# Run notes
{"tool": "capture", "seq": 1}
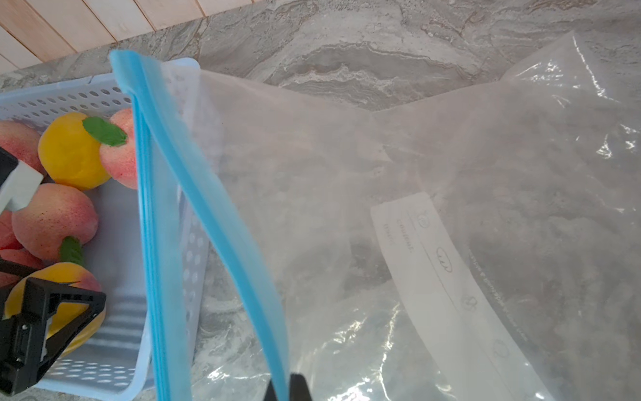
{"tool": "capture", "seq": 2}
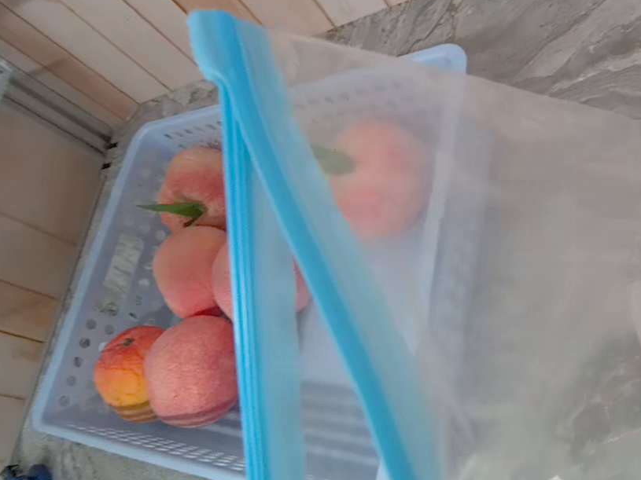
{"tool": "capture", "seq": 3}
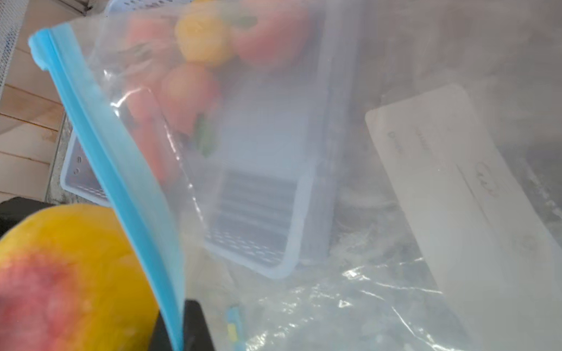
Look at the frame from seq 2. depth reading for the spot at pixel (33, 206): 772 millimetres
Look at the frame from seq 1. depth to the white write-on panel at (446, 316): 250 millimetres
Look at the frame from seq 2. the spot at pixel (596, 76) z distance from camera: 341 millimetres
